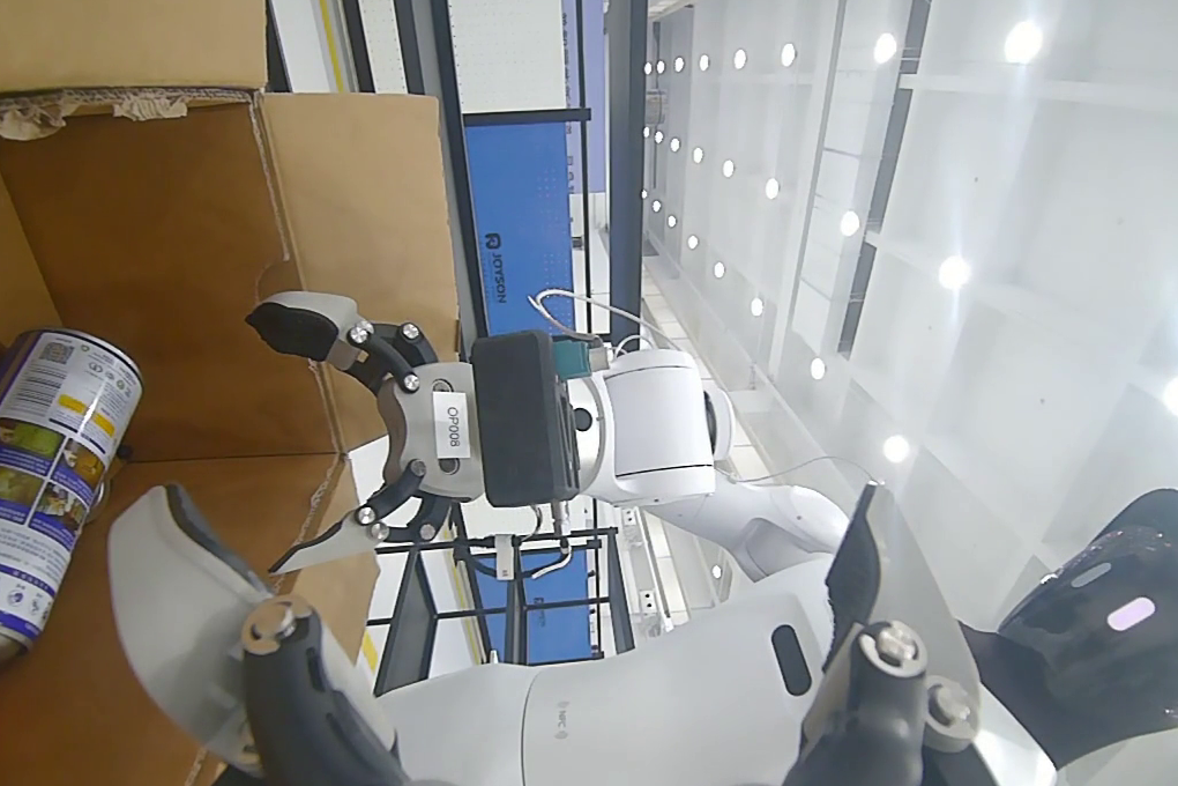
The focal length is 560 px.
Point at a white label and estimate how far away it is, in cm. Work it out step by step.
Location: (449, 407)
Edge pixels: (449, 392), (453, 457)
Apparent size = sqrt((453 - 449)**2 + (457 - 392)**2) = 65 px
Real size ~ 3.4 cm
Distance from the camera = focal length * real size / apparent size = 560 * 3.4 / 65 = 29.3 cm
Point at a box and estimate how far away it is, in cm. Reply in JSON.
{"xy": [90, 162], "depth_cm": 28.4}
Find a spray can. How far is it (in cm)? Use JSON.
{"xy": [19, 509], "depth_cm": 23.1}
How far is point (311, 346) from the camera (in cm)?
27.3
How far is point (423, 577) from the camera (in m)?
1.91
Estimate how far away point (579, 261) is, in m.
3.22
